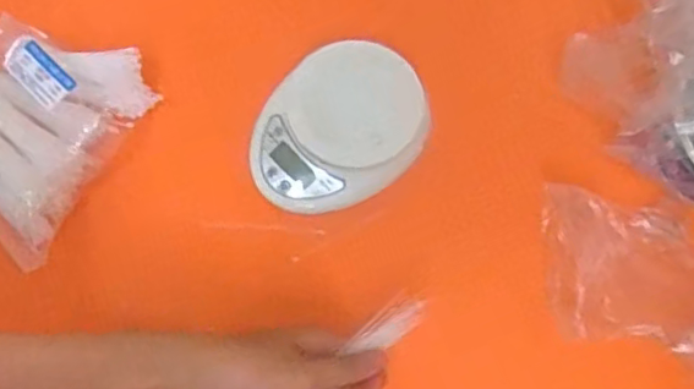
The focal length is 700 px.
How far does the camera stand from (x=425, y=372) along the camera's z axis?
1.751 feet

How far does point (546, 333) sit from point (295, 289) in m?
0.19

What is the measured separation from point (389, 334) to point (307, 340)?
0.06 meters

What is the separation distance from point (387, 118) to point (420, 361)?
18.8 cm

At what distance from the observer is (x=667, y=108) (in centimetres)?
48.8

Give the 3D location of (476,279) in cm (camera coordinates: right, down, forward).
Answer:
(10.0, 6.5, 54.4)

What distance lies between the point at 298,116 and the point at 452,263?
0.17m

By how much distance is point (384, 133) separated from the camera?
542 millimetres

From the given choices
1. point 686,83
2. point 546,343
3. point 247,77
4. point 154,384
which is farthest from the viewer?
point 247,77

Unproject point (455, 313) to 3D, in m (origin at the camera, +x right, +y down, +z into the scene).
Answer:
(0.083, 0.091, 0.541)

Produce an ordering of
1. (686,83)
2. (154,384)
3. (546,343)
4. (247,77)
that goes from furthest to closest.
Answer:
(247,77), (546,343), (686,83), (154,384)

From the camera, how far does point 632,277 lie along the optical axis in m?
0.52

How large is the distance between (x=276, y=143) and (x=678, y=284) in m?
0.32

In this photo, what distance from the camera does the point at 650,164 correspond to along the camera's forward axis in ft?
1.68

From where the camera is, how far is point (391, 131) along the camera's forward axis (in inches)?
21.34

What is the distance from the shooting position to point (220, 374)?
0.42 metres

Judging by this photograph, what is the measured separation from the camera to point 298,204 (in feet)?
1.78

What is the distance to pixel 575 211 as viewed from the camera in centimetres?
53.0

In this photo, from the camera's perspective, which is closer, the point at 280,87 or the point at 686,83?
the point at 686,83

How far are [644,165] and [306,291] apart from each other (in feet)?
0.87

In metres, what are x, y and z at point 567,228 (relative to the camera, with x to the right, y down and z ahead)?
(0.165, 0.025, 0.533)

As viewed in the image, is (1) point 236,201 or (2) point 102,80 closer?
(2) point 102,80

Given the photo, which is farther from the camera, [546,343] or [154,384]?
[546,343]
